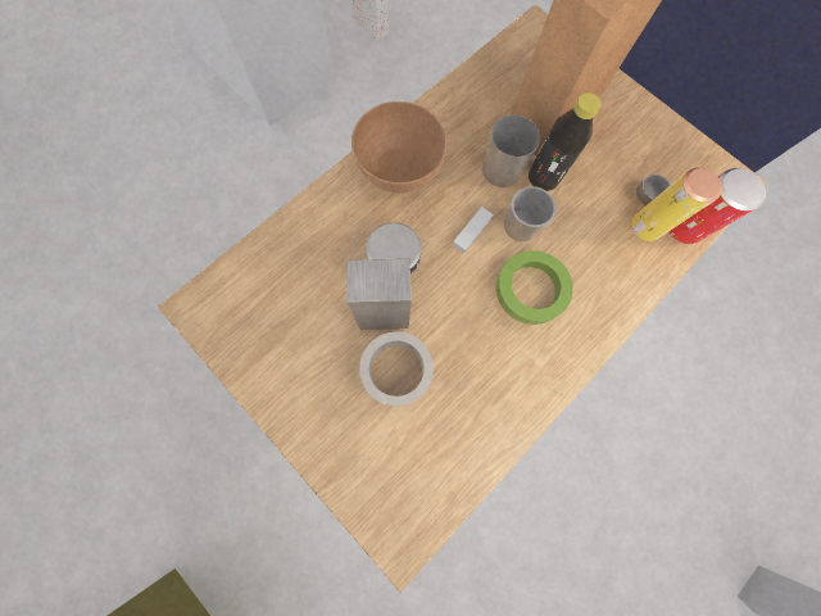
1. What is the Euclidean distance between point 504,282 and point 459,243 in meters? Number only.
0.095
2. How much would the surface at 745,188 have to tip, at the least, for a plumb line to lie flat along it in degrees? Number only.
90
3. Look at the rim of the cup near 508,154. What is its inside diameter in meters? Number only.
0.072
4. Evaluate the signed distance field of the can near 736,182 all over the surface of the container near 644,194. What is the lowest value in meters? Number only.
0.020
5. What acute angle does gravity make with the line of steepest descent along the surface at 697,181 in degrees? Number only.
90
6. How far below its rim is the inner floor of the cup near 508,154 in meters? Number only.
0.081
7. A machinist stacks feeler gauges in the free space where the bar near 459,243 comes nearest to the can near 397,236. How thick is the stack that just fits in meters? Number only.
0.053
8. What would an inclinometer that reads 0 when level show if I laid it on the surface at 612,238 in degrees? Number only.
0
